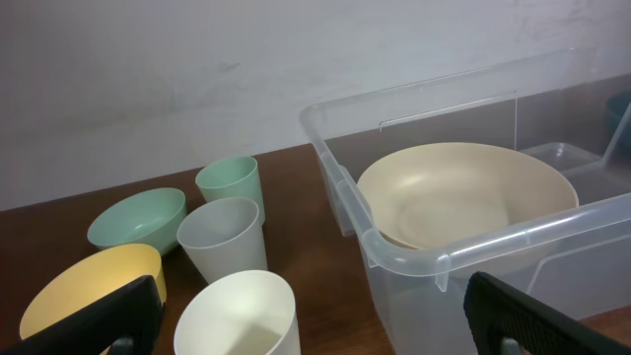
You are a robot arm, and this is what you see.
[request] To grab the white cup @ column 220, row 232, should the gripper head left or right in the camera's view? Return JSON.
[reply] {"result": "left"}
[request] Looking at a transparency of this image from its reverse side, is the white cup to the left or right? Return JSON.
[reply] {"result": "right"}
